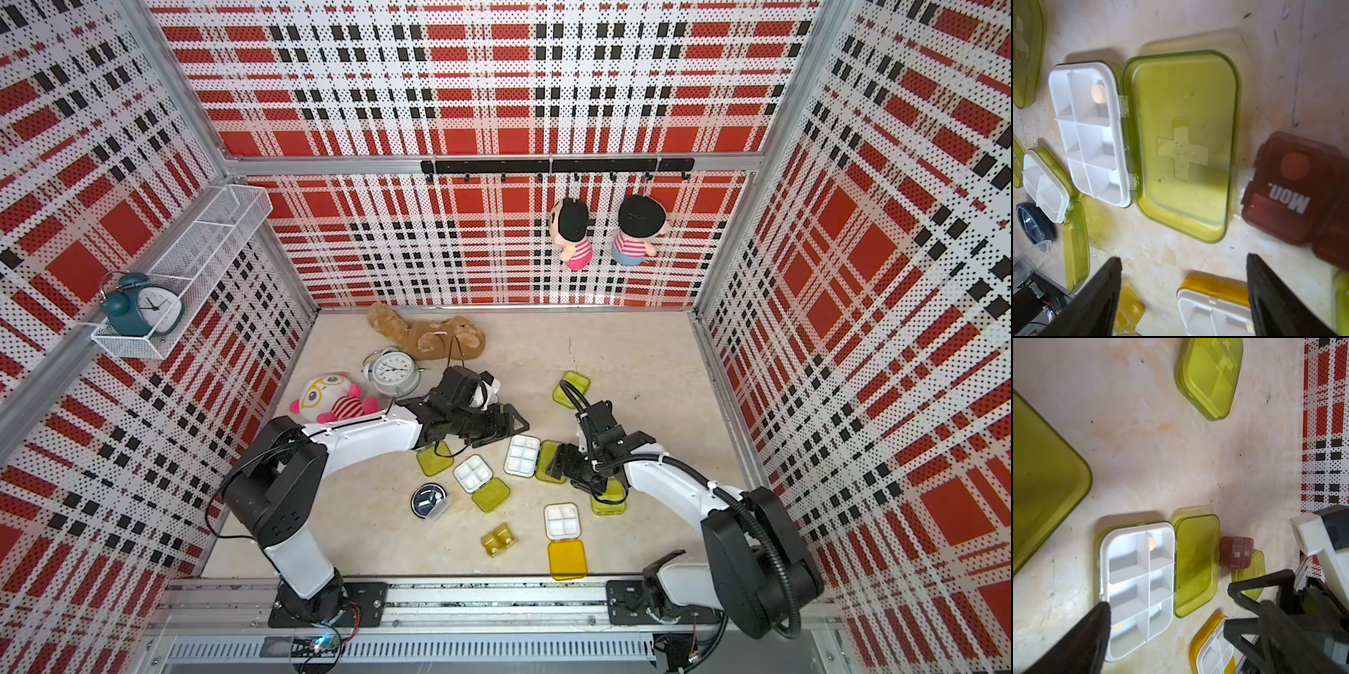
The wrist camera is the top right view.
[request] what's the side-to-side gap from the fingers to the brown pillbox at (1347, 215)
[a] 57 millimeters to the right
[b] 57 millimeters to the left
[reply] a
